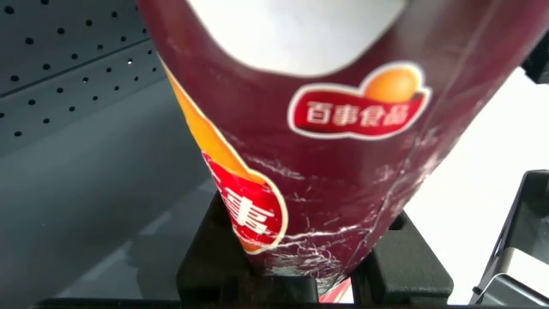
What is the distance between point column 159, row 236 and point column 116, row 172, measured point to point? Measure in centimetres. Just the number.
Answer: 8.0
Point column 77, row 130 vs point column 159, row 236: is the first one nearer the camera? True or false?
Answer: false
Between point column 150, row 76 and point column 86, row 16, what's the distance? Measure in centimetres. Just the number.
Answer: 9.4
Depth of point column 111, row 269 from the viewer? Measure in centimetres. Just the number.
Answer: 21.5
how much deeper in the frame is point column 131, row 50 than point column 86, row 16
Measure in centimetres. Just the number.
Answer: 5.1
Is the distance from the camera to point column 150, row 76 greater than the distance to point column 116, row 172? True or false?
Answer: true
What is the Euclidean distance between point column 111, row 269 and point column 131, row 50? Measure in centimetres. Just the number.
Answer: 22.1
